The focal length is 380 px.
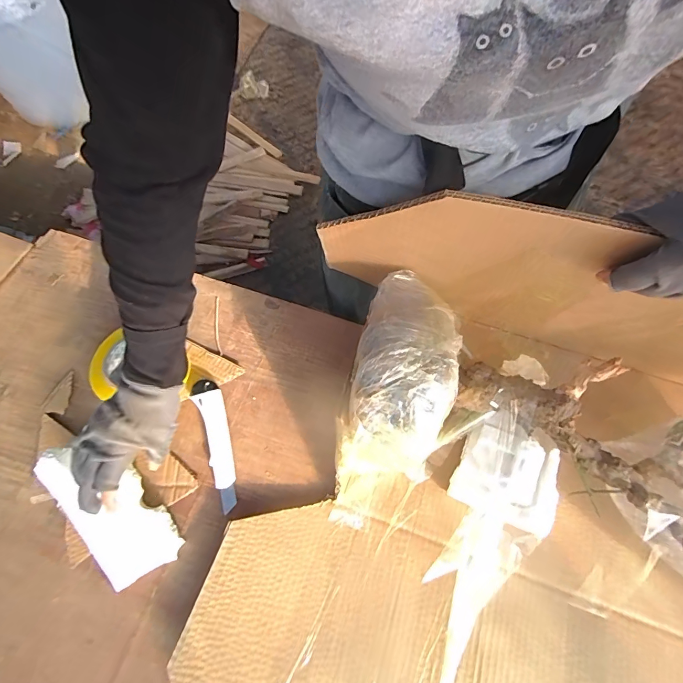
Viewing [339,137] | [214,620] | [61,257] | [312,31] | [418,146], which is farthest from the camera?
[61,257]

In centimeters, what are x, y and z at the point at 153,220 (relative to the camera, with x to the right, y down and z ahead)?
(-15.7, -10.2, 31.7)

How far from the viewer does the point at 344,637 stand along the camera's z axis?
43.5 cm

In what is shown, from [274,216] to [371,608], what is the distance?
1356 mm

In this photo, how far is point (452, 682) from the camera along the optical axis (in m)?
0.425

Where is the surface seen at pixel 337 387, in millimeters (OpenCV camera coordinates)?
(-6, 68, 559)

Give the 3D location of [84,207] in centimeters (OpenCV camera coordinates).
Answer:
(-99.0, -51.5, 146.0)

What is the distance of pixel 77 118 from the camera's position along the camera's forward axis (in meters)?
1.880

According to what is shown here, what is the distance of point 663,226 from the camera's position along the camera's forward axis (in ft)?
0.920

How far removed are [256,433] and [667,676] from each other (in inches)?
22.51

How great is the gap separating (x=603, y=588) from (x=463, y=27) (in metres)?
0.576

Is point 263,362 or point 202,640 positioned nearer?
point 202,640

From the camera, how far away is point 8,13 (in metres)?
1.478

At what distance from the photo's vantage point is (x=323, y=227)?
0.421 meters

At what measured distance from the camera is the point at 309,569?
1.501 ft

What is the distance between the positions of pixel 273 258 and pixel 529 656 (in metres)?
1.295

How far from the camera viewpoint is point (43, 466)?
43.0 cm

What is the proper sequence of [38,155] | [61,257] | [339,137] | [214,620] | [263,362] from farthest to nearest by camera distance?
[38,155], [61,257], [263,362], [214,620], [339,137]

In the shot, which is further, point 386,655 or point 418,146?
point 386,655

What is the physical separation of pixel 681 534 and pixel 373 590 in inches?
13.38

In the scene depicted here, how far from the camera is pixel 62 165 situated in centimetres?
170.3

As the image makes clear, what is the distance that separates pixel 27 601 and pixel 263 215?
1.304m

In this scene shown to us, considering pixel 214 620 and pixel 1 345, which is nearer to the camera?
pixel 214 620
